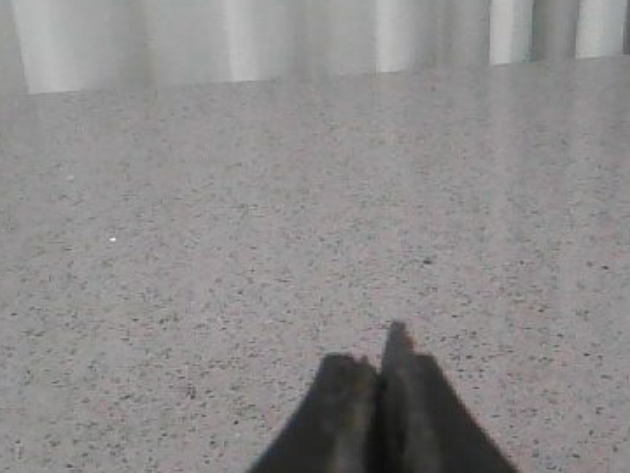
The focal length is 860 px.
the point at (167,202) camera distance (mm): 568
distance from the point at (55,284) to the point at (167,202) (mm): 107
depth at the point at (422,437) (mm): 95
